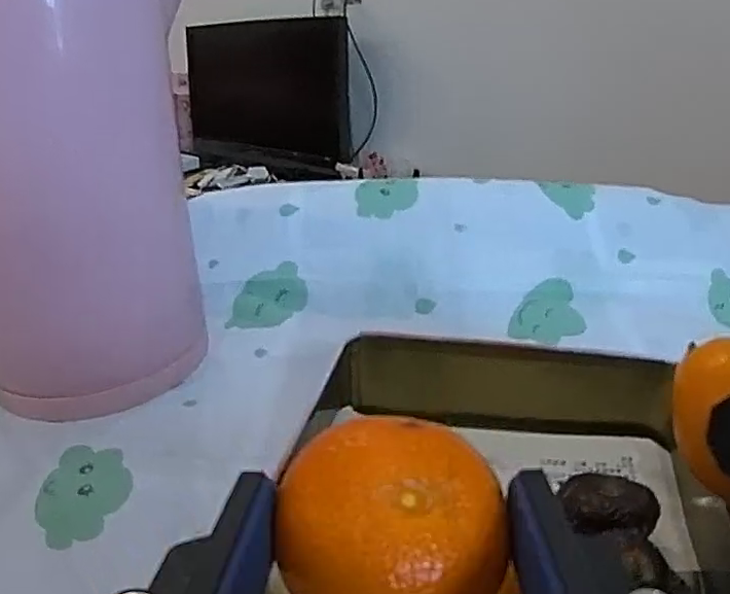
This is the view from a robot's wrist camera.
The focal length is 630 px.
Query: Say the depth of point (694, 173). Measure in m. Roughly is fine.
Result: roughly 1.3 m
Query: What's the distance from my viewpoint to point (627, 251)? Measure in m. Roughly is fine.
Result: roughly 0.4 m
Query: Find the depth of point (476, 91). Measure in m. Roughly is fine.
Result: roughly 1.6 m
